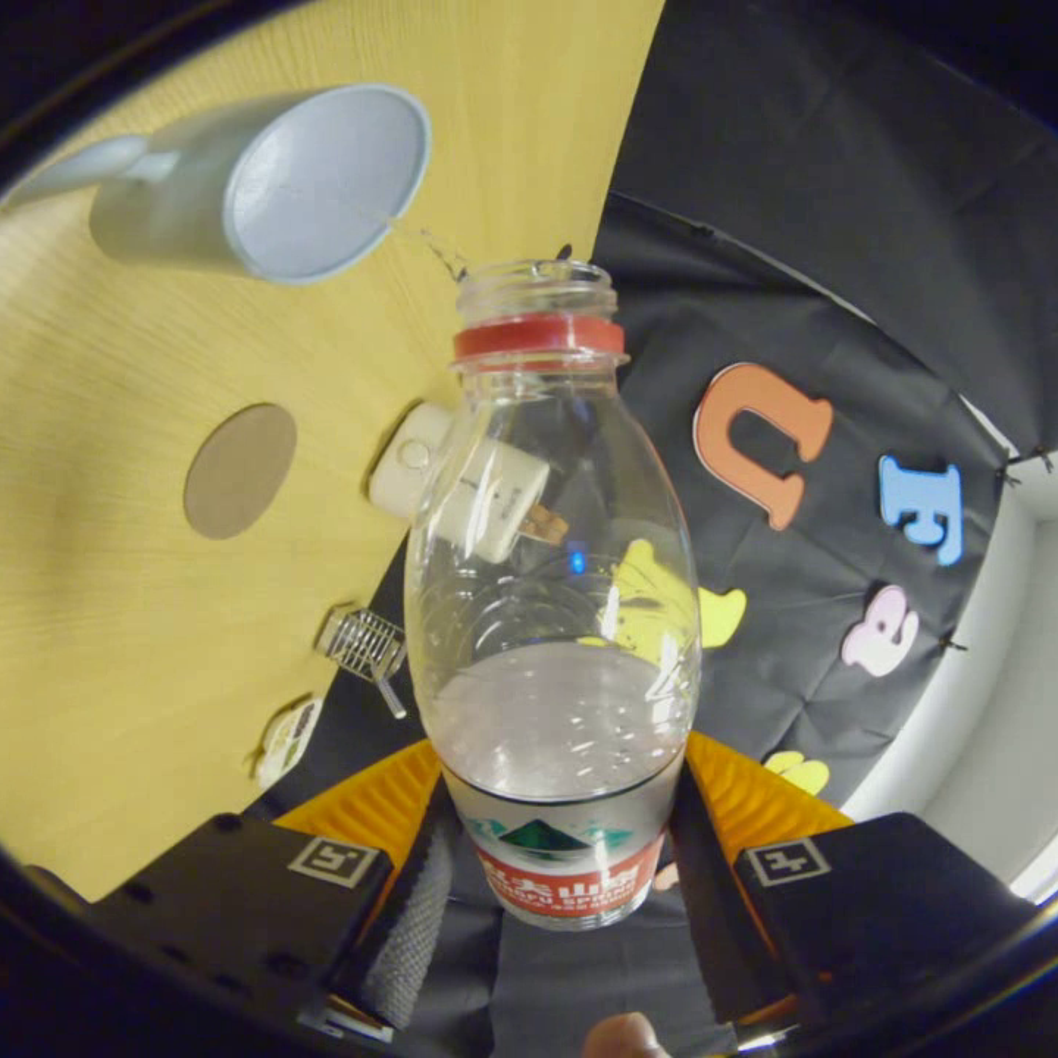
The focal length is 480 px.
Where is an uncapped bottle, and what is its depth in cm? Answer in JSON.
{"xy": [553, 588], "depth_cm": 8.3}
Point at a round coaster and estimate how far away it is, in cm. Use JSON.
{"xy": [240, 469], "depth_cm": 25.4}
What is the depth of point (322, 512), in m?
0.389
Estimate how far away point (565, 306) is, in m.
0.081
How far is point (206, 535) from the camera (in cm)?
24.6
